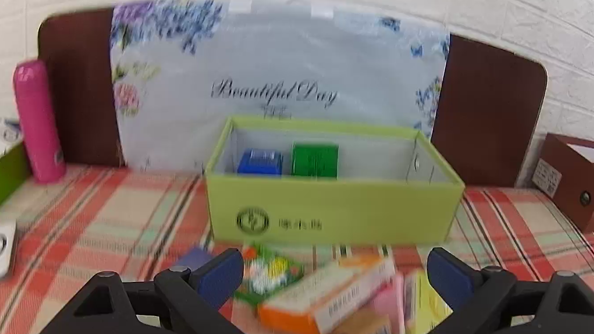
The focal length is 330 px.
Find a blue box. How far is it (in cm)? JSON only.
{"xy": [260, 162], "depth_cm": 40.6}
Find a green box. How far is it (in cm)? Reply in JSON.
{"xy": [315, 160], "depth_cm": 45.7}
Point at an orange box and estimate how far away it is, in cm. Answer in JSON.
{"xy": [328, 297], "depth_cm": 24.3}
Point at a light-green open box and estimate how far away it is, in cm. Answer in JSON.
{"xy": [339, 208], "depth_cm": 34.2}
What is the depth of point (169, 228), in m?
0.352
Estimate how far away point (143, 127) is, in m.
0.429
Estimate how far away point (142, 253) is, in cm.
31.0
